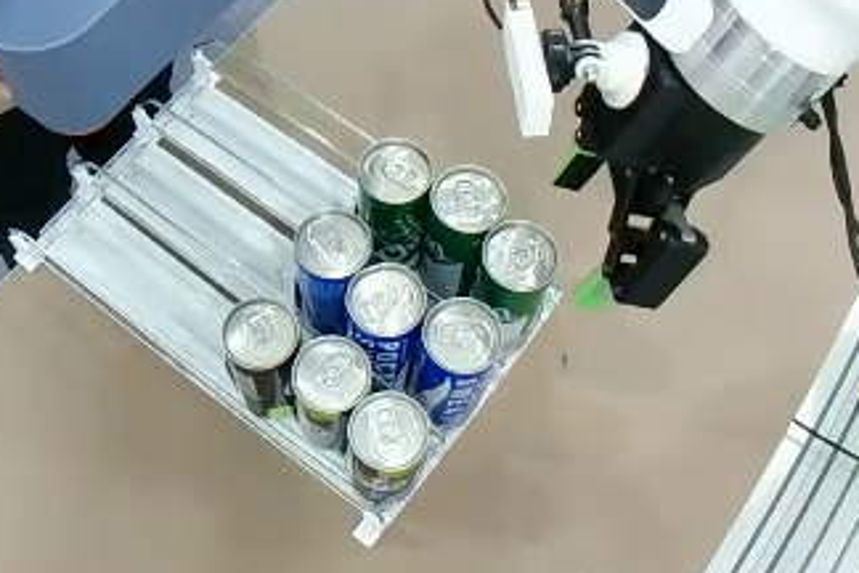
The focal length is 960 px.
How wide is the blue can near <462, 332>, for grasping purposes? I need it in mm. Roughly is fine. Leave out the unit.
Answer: 45
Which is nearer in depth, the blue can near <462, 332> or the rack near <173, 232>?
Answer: blue can
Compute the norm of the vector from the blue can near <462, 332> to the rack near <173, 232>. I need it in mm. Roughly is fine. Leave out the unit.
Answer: 291
